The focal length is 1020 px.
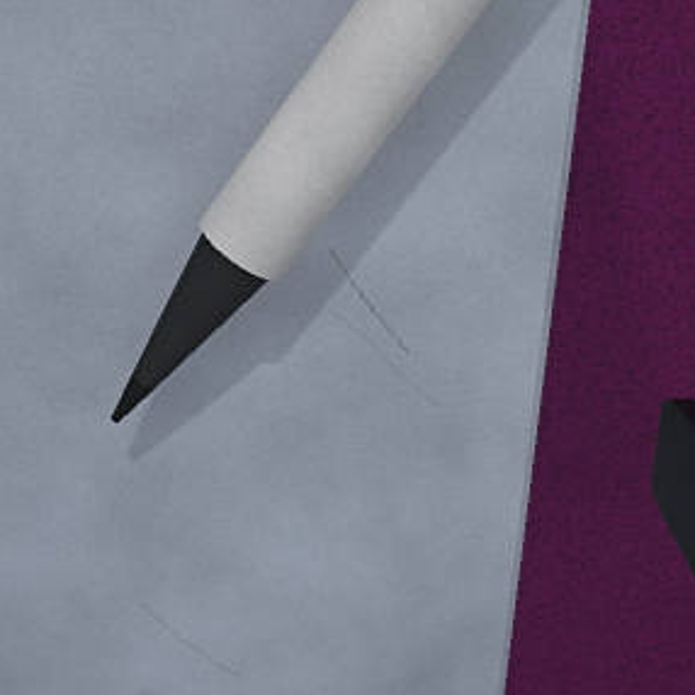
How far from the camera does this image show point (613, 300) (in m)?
1.08

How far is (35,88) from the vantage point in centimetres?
17.7

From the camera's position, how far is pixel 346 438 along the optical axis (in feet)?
0.69

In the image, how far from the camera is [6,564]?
0.721 feet

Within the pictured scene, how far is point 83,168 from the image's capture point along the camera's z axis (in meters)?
0.18

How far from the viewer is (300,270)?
0.638 ft

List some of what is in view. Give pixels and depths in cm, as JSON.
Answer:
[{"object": "marker", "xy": [375, 66], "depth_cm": 16.1}]

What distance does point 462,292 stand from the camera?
0.649ft

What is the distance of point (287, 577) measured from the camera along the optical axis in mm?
224
